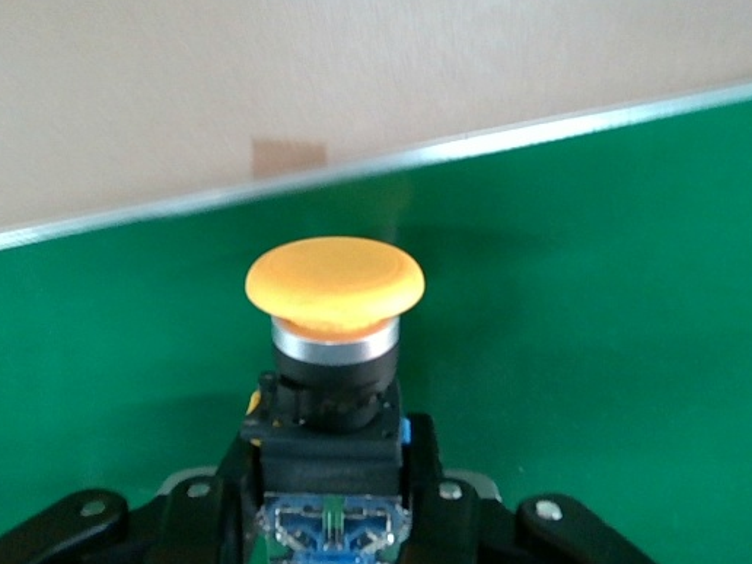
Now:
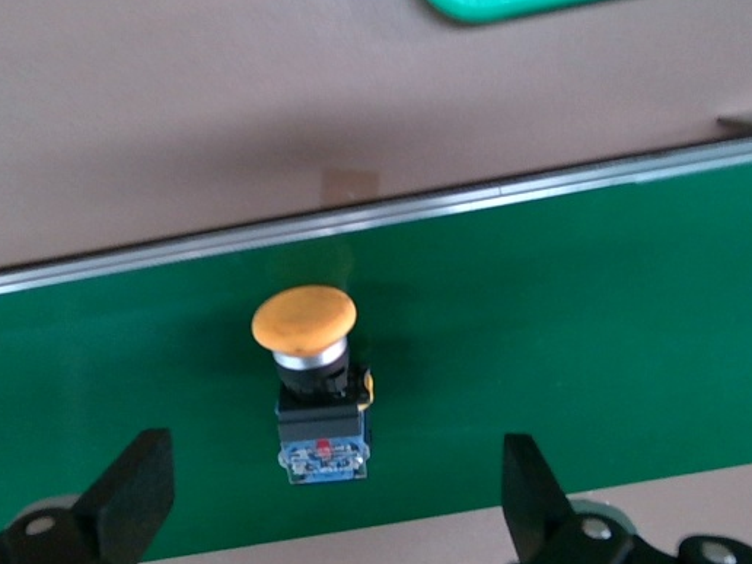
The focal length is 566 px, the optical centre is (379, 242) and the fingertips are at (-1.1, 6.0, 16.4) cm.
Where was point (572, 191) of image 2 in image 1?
[560, 137]
